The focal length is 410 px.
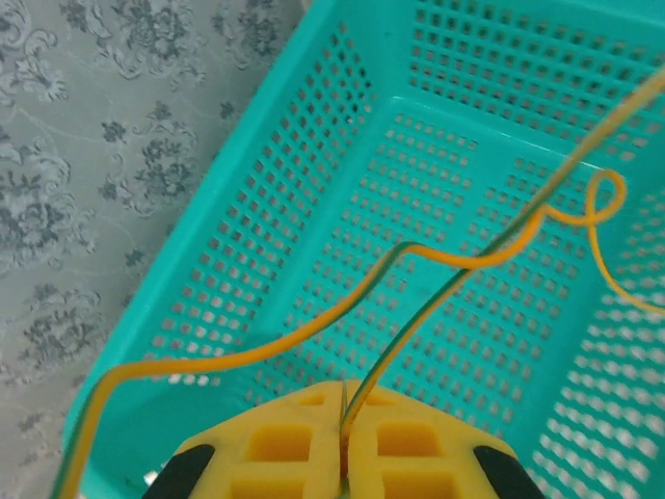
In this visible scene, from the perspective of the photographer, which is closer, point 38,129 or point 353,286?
point 38,129

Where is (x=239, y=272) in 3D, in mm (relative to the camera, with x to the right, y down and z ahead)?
(-64, 15, 265)

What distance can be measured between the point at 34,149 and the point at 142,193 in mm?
69

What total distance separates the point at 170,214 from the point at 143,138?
0.060 metres

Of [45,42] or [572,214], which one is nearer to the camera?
[45,42]

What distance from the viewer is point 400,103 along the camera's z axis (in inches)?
12.90

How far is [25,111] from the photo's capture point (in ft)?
0.550

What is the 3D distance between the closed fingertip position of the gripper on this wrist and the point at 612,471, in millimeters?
170

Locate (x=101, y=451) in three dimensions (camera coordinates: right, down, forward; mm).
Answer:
(-121, 103, 206)

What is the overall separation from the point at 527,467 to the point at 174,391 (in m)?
0.219

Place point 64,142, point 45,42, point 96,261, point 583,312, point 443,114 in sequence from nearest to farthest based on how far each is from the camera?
point 45,42, point 64,142, point 96,261, point 583,312, point 443,114

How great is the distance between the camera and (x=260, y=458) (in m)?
0.069

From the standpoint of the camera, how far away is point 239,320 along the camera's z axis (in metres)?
0.282

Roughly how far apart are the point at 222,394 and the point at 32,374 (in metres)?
0.113

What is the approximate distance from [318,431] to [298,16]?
305 millimetres

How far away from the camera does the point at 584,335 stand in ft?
0.836

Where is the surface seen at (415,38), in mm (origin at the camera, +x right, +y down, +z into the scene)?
(54, -146, 281)

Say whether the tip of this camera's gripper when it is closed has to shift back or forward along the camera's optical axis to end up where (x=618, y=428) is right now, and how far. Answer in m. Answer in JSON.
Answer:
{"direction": "forward", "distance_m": 0.102}

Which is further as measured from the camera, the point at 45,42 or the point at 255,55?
the point at 255,55

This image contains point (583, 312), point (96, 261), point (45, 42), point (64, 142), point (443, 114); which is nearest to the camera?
point (45, 42)

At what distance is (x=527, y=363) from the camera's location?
0.871 ft

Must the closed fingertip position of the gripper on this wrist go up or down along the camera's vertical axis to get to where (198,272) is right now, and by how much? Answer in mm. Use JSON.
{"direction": "up", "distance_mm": 22}

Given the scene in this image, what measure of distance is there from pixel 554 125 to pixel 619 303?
4.97 inches

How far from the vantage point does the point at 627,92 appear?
236 mm

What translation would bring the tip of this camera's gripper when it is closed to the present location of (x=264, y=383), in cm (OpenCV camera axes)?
(-5.4, 6.1, 20.2)

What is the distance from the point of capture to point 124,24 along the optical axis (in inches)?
7.38

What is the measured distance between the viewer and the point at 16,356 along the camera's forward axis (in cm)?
21.6
